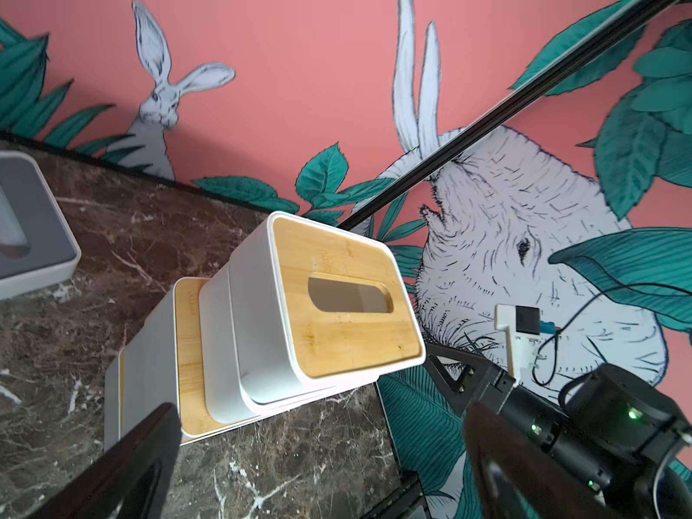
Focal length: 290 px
The camera depth at the spot at pixel 229,406 is 8 inches.
The image puts the spot at pixel 642,492 at a depth of 11 inches.
The direct distance between the spot at pixel 563,294 and the spot at pixel 531,470 works out to 29 inches.
Of the spot at pixel 563,294 and the spot at pixel 585,434, the lower depth value goes to the spot at pixel 585,434.
